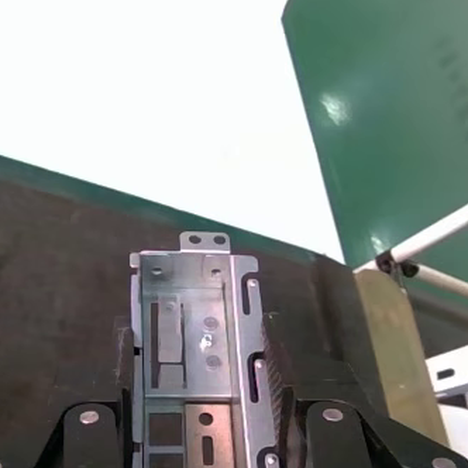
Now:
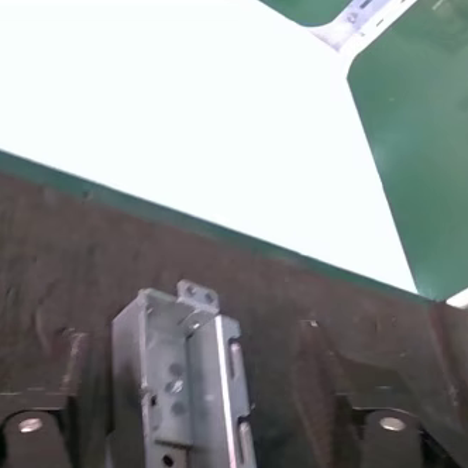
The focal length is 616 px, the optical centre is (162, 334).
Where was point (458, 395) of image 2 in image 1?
[332, 354]
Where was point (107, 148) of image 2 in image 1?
[2, 94]
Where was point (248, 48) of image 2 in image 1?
out of view
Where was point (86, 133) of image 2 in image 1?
out of view
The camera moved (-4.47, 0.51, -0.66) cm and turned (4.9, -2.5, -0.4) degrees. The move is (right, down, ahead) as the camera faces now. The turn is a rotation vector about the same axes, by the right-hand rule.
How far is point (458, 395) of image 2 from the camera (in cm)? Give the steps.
Same point in image 1: (332, 354)
Lens distortion: small
Corrected for the turn = (332, 354) rotated by (-4.9, 2.5, 0.4) degrees = (362, 409)
Shift in x = 362 − 458 = -96 px
Pixels from centre = 362 − 162 = 200 px
Depth = (focal length × move right − pixels from centre × move ahead) / shift = (616 × (-4.47) − 200 × (-0.66)) / (-96) = (-2753.52 − (-132)) / (-96) = -2621.52 / (-96) = 27.3 cm
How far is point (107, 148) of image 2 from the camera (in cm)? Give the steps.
Same point in image 1: (2, 94)
Lens distortion: small
Corrected for the turn = (2, 94) rotated by (-4.9, 2.5, 0.4) degrees = (36, 154)
Shift in x = 36 − 107 = -71 px
Pixels from centre = 36 − 162 = -126 px
Depth = (focal length × move right − pixels from centre × move ahead) / shift = (616 × (-4.47) − (-126) × (-0.66)) / (-71) = (-2753.52 − 83.16) / (-71) = -2836.68 / (-71) = 40.0 cm
